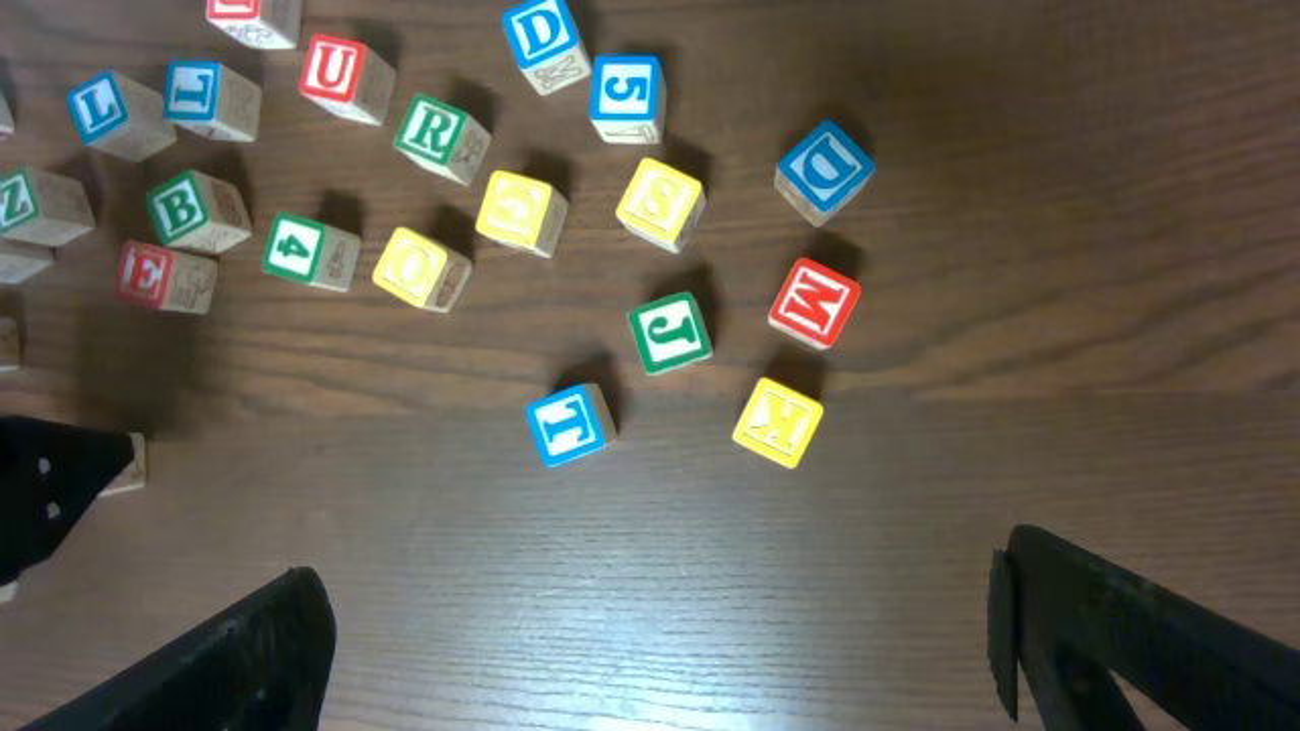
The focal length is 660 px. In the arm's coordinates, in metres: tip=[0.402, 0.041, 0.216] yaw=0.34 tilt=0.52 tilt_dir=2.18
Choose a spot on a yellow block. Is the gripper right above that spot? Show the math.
Yellow block: at (778, 423)
Spot straight below the gripper: (714, 468)
Offset right in the picture ~ 0.029 m
Offset up in the picture ~ 0.023 m
Picture right, in the arm's axes = (cos(yaw), sin(yaw)) = (cos(0.34), sin(0.34)) = (0.943, 0.333)
Picture up, in the arm's axes = (-sin(yaw), cos(yaw)) = (-0.333, 0.943)
Move = offset right * picture right + offset up * picture up = 0.029 * (0.943, 0.333) + 0.023 * (-0.333, 0.943) = (0.020, 0.031) m
New position = tip + move = (0.402, 0.041) + (0.020, 0.031) = (0.422, 0.072) m
Distance to move = sqrt(0.020**2 + 0.031**2) = 0.037 m
Lined up (within 0.02 m)? 0.037 >= 0.02, so no
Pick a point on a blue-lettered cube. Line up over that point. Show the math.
Blue-lettered cube: at (571, 423)
Spot straight below the gripper: (714, 468)
Offset right in the picture ~ -0.062 m
Offset up in the picture ~ 0.022 m
Picture right, in the arm's axes = (cos(yaw), sin(yaw)) = (cos(0.34), sin(0.34)) = (0.943, 0.333)
Picture up, in the arm's axes = (-sin(yaw), cos(yaw)) = (-0.333, 0.943)
Move = offset right * picture right + offset up * picture up = -0.062 * (0.943, 0.333) + 0.022 * (-0.333, 0.943) = (-0.066, 0.000) m
New position = tip + move = (0.402, 0.041) + (-0.066, 0.000) = (0.336, 0.041) m
Distance to move = sqrt((-0.066)**2 + 0.000**2) = 0.066 m
Lined up to begin with (within 0.02 m)? 0.066 >= 0.02, so no
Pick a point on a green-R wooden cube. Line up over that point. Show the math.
Green-R wooden cube: at (443, 141)
Spot straight below the gripper: (714, 468)
Offset right in the picture ~ -0.125 m
Offset up in the picture ~ 0.153 m
Picture right, in the arm's axes = (cos(yaw), sin(yaw)) = (cos(0.34), sin(0.34)) = (0.943, 0.333)
Picture up, in the arm's axes = (-sin(yaw), cos(yaw)) = (-0.333, 0.943)
Move = offset right * picture right + offset up * picture up = -0.125 * (0.943, 0.333) + 0.153 * (-0.333, 0.943) = (-0.169, 0.103) m
New position = tip + move = (0.402, 0.041) + (-0.169, 0.103) = (0.233, 0.144) m
Distance to move = sqrt((-0.169)**2 + 0.103**2) = 0.198 m
Lined up to begin with (within 0.02 m)? 0.198 >= 0.02, so no
